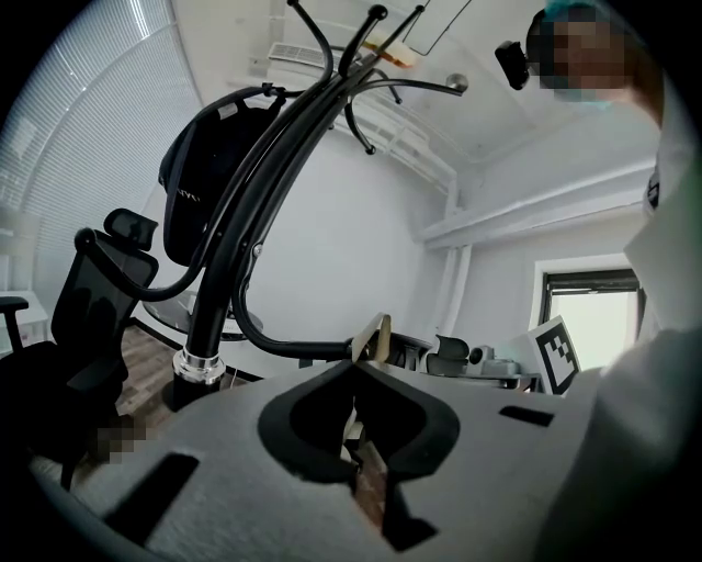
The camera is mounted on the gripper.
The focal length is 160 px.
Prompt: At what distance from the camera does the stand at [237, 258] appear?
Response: around 0.12 m

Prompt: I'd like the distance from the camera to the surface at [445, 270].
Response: around 1.61 m

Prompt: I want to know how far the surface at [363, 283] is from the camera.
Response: around 1.64 m

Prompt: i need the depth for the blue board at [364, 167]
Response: I don't see the blue board anywhere in the frame.

